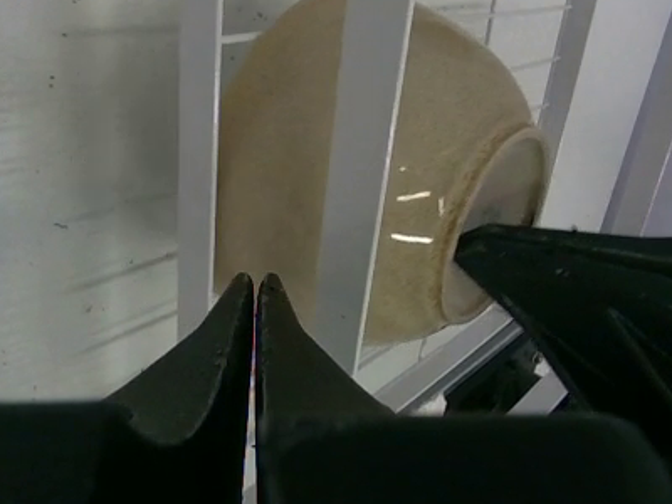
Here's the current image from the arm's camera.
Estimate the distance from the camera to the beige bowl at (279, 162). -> About 164 mm from the camera.
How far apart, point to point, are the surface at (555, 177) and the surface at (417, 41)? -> About 429 mm.
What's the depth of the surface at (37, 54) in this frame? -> Approximately 173 mm.
